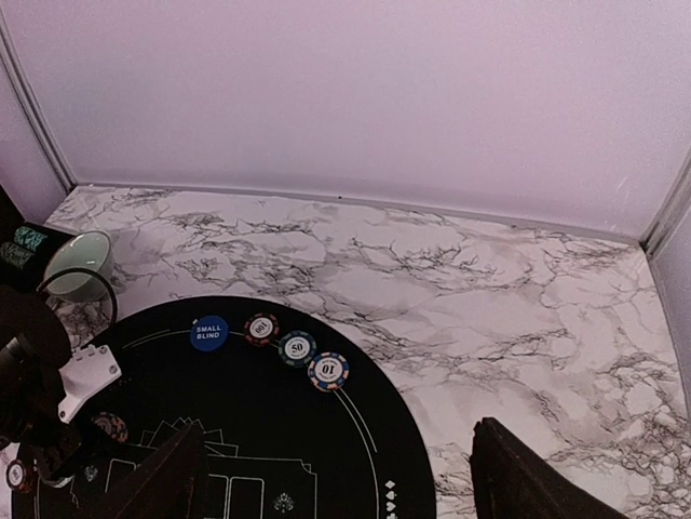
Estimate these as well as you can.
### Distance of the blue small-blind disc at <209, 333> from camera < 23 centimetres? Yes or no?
No

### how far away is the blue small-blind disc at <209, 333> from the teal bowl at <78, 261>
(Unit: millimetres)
About 259 millimetres

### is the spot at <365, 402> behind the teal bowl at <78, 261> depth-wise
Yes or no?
No

